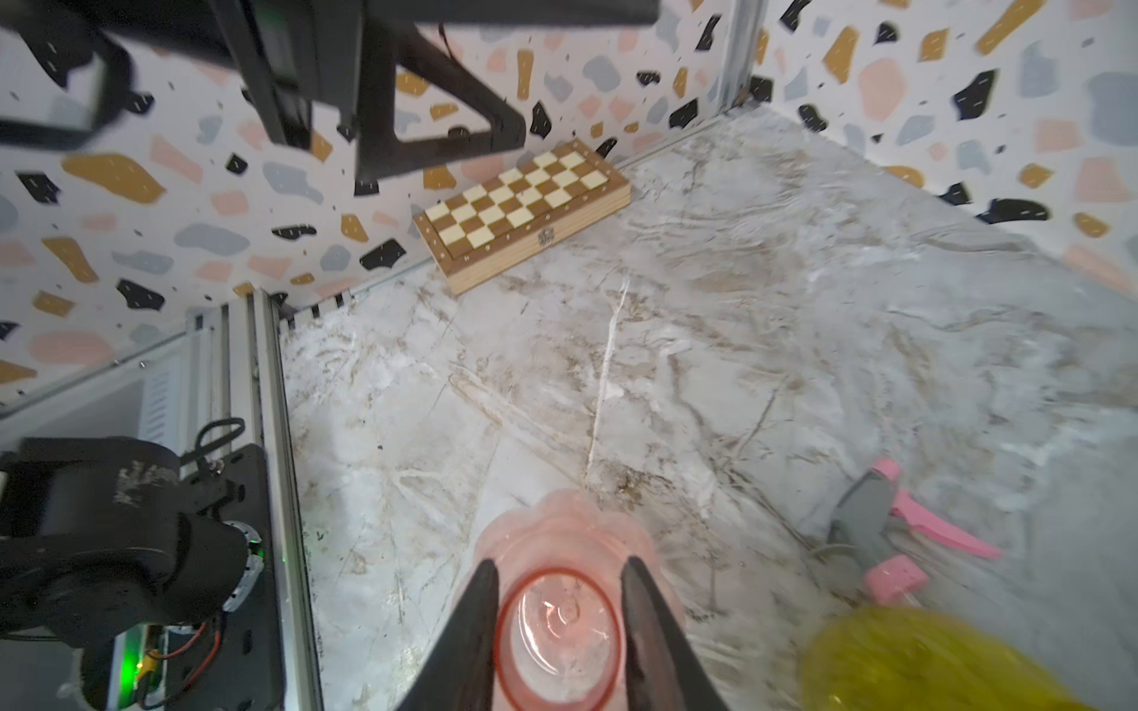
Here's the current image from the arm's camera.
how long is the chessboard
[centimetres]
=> 23.8
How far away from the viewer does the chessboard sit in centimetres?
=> 45.5
